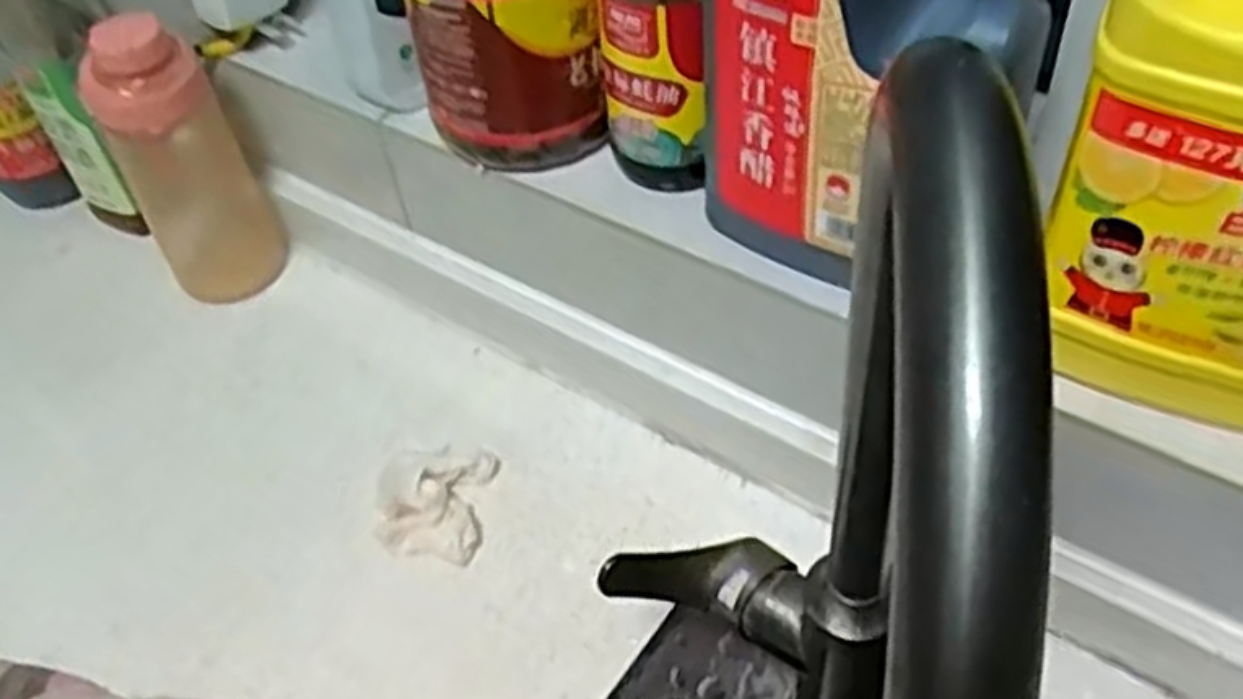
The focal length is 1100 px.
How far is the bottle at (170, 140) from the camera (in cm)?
69.3
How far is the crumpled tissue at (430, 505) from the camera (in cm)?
61.3
